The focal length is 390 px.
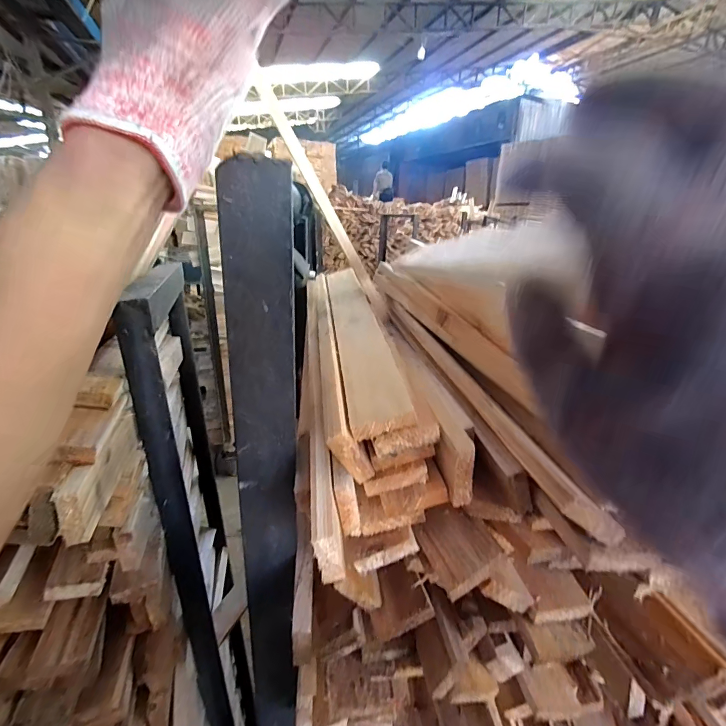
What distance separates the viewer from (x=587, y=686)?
43.8 centimetres

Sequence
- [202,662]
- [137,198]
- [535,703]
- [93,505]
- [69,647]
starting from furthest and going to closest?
[202,662], [535,703], [69,647], [93,505], [137,198]

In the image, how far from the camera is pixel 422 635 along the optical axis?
0.38m

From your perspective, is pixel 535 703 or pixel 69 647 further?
pixel 535 703

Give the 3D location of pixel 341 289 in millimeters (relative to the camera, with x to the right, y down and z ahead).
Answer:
(-35, -120, 636)

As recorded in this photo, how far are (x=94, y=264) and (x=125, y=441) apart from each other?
0.24 metres

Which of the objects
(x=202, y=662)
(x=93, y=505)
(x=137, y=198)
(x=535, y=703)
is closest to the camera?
(x=137, y=198)

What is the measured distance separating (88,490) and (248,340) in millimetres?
159

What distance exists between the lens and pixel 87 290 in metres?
0.19

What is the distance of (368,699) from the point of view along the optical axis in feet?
1.28

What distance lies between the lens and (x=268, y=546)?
0.36 metres

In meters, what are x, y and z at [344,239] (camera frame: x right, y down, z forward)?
(-0.026, -0.173, 0.548)

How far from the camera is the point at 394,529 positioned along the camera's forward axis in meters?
0.32

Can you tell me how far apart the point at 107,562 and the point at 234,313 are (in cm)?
29.6

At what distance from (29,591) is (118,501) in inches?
4.35

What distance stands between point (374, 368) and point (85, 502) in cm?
25.0

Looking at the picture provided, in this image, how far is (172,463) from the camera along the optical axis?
43.8 centimetres

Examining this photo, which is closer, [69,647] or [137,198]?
[137,198]

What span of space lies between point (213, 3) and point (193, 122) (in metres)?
0.05

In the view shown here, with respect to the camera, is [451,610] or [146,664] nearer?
[451,610]

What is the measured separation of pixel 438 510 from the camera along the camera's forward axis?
0.33 metres

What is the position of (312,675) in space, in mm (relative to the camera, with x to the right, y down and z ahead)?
(-50, 309, 386)

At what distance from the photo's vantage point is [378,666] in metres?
0.38
